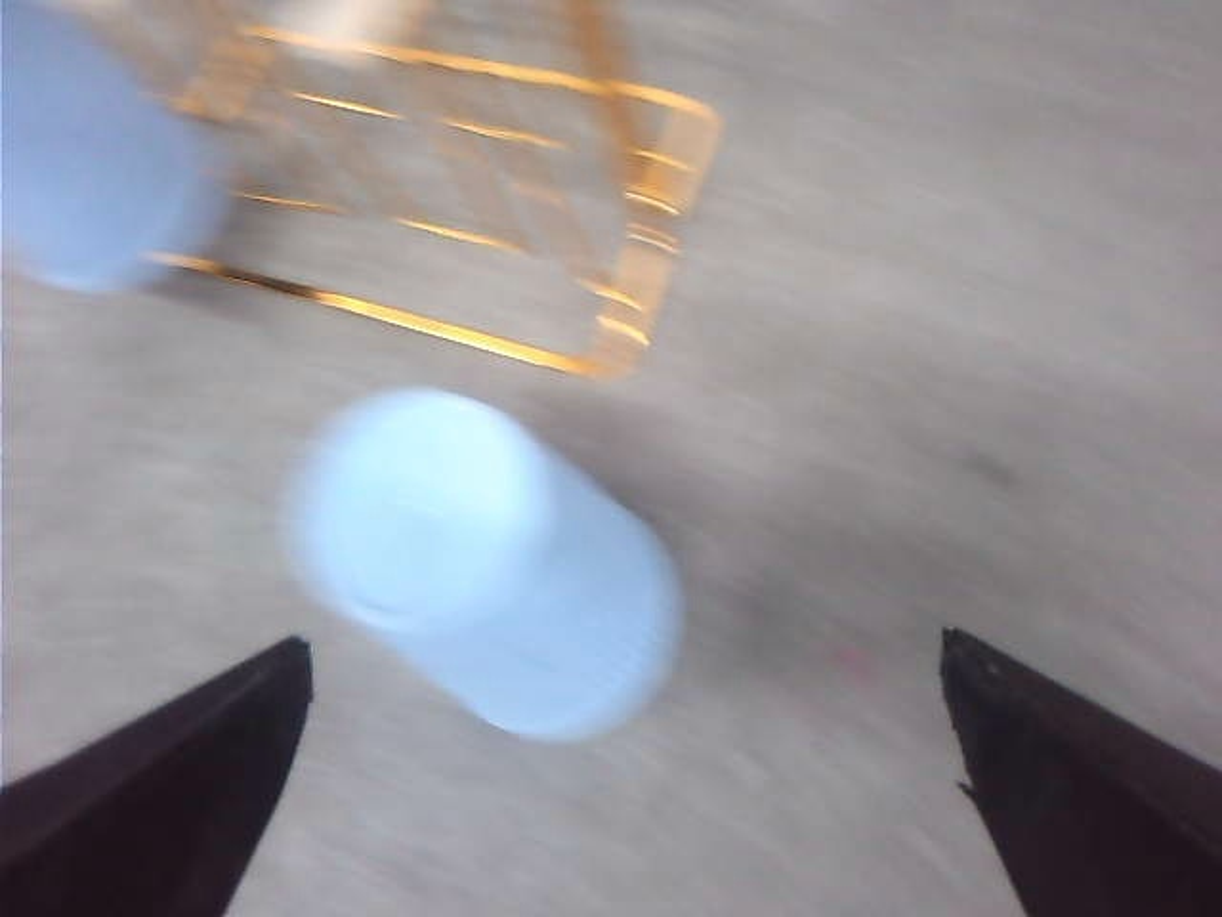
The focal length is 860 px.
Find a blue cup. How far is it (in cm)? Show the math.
Pixel: (443, 530)
Opposite edges: (414, 664), (564, 459)
Size in the image = √((564 − 414)² + (664 − 459)²) = 254 px
Real size ≈ 6.1 cm
Distance = focal length × real size / size in the image = 860 × 6.1 / 254 = 20.7 cm
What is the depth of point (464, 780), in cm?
27.9
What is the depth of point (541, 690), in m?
0.232
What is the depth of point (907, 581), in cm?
27.6
